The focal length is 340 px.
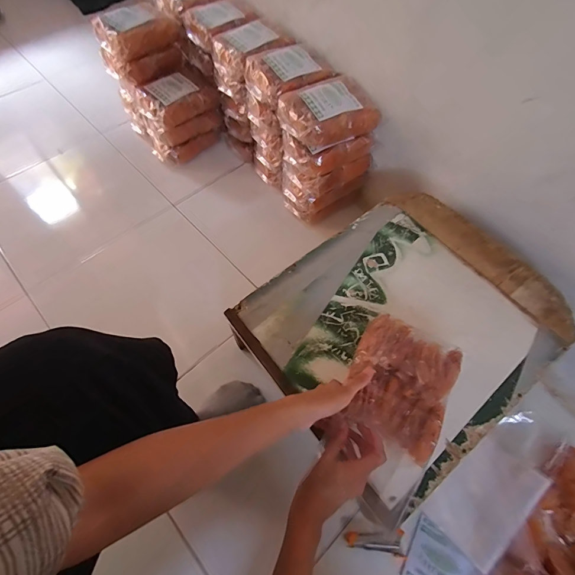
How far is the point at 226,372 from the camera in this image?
0.700 metres

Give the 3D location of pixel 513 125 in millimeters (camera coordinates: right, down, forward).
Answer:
(332, -238, 500)

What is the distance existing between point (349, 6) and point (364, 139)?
235mm

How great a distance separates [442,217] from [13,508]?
64.5 cm

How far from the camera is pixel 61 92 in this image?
4.235ft

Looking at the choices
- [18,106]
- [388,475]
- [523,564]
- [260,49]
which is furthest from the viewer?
[18,106]

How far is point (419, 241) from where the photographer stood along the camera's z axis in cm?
63.9

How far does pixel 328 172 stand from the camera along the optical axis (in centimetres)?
74.4

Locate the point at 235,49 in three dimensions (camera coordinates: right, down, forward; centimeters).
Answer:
(-11.7, -53.5, 76.9)

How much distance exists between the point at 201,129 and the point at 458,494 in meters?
1.028

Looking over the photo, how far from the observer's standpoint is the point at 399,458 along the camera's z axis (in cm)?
47.1

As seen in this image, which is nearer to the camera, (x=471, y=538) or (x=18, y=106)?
(x=471, y=538)

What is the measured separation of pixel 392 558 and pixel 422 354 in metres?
0.333

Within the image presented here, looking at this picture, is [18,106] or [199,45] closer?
[199,45]

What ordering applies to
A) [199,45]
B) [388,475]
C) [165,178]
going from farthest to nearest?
[165,178] > [199,45] > [388,475]

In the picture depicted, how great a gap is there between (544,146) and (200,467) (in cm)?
59.1

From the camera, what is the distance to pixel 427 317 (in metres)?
0.580

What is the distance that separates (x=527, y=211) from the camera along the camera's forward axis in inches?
21.17

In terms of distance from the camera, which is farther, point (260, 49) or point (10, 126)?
point (10, 126)

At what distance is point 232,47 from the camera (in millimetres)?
773

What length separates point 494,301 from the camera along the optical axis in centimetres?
58.0

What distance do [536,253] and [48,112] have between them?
1665 mm

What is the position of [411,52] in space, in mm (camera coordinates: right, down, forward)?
(206, -390, 567)
